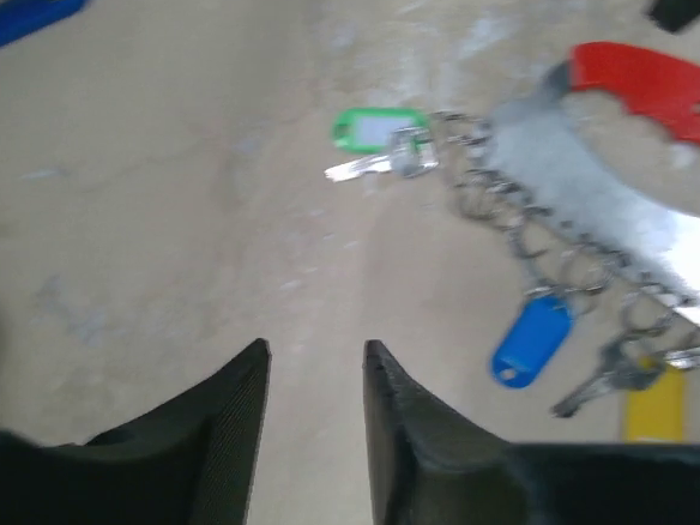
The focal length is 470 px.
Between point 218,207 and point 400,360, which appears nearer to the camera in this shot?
point 400,360

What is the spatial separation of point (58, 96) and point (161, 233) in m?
0.120

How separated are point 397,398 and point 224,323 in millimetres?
194

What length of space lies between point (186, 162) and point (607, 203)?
0.224 meters

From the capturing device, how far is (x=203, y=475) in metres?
0.073

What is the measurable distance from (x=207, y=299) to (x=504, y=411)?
173mm

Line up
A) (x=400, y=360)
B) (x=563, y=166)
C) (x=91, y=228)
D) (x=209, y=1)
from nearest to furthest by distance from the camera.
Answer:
1. (x=563, y=166)
2. (x=400, y=360)
3. (x=209, y=1)
4. (x=91, y=228)

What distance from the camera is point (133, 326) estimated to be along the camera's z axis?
0.287 meters

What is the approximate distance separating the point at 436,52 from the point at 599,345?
6.34 inches

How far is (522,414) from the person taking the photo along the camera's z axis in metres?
0.225

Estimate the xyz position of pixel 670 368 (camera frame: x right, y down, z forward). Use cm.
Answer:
(14.2, 4.7, 20.6)

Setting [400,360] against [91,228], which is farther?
[91,228]

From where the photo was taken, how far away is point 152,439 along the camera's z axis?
2.71 inches

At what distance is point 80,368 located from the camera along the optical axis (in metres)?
0.299

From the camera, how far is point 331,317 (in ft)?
0.823

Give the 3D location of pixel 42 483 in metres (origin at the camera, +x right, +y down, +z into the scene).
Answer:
(-0.026, 0.019, 0.038)

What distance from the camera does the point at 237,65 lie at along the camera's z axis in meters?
0.264

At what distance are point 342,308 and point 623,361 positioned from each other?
13.6 cm

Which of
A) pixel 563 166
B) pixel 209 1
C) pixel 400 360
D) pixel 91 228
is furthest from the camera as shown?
pixel 91 228

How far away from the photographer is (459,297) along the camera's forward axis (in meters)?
0.232

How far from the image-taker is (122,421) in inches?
11.45

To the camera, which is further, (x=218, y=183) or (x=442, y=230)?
(x=218, y=183)

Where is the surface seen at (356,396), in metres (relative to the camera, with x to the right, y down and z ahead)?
(0.003, 0.071, 0.248)
